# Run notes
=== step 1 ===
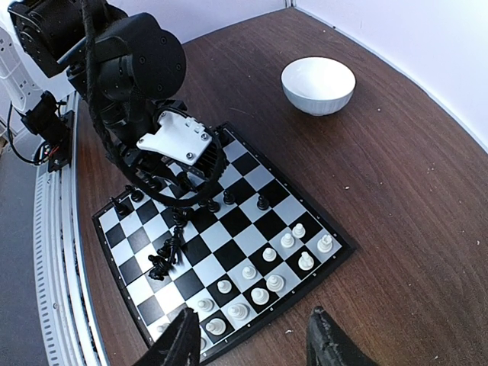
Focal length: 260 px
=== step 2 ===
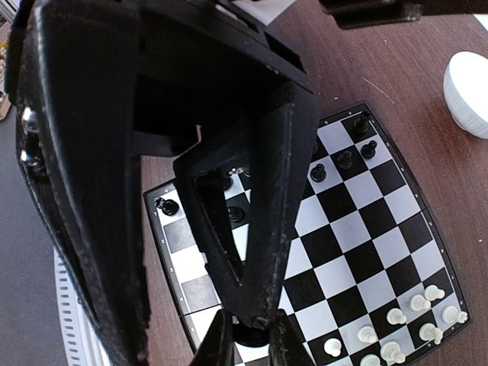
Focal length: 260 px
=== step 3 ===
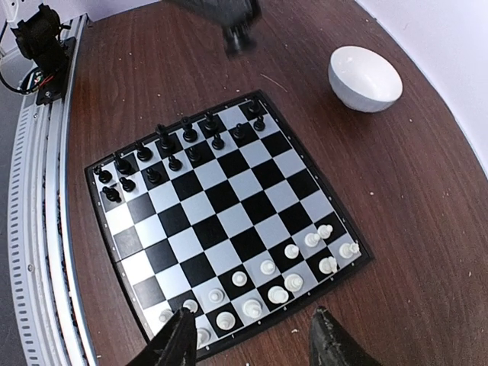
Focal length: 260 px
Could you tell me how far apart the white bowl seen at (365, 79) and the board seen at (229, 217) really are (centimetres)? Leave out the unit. 31.9
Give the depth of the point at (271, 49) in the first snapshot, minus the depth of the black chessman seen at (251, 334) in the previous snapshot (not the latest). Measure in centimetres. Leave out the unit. 47.7
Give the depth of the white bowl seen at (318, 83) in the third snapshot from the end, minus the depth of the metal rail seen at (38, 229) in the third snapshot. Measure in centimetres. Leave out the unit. 14.6
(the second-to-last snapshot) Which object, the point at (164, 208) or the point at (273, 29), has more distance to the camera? point at (273, 29)
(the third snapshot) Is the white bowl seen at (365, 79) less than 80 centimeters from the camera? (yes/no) Yes
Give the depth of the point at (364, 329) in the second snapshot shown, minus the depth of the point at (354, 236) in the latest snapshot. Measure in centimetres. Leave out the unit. -9.8
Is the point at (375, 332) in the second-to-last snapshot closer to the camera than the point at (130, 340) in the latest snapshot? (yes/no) Yes
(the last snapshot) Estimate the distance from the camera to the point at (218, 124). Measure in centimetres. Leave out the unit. 34.2
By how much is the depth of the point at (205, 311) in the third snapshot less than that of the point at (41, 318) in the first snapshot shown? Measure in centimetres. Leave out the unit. 4.5
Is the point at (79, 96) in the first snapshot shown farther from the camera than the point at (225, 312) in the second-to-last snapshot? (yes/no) Yes
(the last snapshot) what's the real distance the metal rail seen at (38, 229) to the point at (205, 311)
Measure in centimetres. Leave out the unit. 27.0
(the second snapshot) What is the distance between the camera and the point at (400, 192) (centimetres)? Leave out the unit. 23.3
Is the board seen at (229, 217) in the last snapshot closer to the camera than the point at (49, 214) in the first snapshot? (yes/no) Yes
